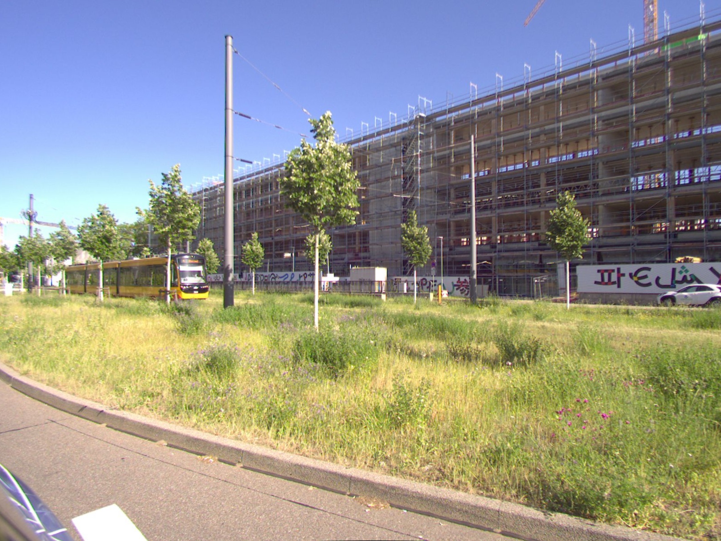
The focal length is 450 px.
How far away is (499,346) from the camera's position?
31.8 ft

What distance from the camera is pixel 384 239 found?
5902 cm

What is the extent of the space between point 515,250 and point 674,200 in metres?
14.1

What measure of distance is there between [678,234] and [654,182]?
4.58m

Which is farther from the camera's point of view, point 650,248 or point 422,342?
point 650,248

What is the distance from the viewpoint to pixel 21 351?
822 cm

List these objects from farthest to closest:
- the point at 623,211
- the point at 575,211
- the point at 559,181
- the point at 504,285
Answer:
the point at 504,285 → the point at 559,181 → the point at 623,211 → the point at 575,211

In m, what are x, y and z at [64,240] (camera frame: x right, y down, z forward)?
(-21.37, -2.11, 33.39)

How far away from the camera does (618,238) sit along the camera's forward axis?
126ft

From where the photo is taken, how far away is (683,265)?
95.8 ft

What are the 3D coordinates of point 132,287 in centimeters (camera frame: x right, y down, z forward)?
(-1819, 135, 3670)

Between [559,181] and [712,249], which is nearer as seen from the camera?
[712,249]

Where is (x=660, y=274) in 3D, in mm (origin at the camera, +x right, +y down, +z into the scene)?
(20660, 271, 30192)

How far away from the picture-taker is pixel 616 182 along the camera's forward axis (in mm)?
42303

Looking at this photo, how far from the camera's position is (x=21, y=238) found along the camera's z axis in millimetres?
48633

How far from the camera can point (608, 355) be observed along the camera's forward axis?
8.51 m

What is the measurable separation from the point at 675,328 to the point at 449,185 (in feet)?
125

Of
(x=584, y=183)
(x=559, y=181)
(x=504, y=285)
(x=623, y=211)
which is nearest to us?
(x=584, y=183)

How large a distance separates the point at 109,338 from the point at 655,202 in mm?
42633

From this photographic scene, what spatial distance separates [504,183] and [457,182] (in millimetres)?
5029

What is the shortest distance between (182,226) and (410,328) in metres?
12.3

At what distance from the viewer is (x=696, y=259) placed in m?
30.0

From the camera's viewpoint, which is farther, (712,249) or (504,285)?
(504,285)
